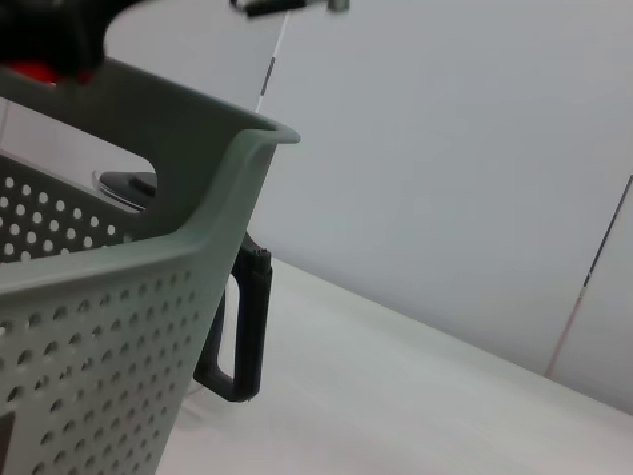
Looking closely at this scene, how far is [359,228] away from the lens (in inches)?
34.51

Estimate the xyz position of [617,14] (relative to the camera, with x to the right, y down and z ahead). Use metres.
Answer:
(0.283, -0.210, 0.768)

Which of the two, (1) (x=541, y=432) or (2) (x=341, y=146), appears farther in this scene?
(2) (x=341, y=146)

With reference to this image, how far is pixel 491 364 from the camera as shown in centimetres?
79.0

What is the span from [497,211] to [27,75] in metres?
0.55

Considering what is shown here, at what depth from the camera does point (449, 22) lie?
817 mm

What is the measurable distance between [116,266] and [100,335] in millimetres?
32

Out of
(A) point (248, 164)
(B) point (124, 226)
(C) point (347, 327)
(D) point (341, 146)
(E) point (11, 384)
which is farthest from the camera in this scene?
(D) point (341, 146)

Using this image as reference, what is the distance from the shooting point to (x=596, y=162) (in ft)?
2.60

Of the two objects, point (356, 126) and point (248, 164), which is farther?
point (356, 126)

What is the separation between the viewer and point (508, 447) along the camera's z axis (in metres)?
0.61

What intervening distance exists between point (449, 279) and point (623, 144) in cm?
21.5

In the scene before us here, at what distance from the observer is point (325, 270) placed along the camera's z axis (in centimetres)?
89.5

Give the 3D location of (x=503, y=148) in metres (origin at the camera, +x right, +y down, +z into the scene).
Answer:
(0.188, -0.089, 0.818)

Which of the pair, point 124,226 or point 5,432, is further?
point 124,226

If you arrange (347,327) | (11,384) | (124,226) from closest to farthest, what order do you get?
(11,384), (124,226), (347,327)

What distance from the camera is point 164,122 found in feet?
1.19

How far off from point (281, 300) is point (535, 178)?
0.28m

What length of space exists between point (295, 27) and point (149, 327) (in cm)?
65.0

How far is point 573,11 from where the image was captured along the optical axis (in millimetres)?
780

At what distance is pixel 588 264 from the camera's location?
80.7 cm

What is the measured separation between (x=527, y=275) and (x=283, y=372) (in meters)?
0.33

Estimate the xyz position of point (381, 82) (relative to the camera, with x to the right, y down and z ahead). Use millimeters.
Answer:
(68, -162, 847)
